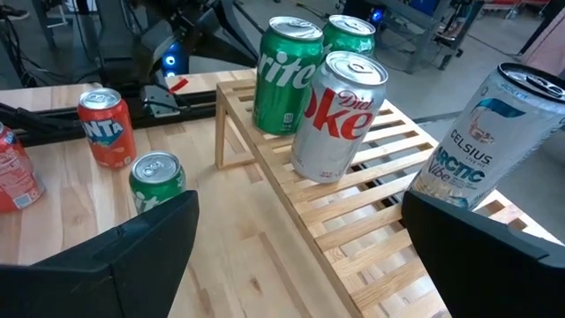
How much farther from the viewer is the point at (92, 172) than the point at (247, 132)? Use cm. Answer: Around 11.8 cm
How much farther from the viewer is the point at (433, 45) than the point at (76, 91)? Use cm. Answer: Around 270.2 cm
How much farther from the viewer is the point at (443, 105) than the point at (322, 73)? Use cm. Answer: Around 241.2 cm
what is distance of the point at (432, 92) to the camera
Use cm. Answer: Around 281.0 cm
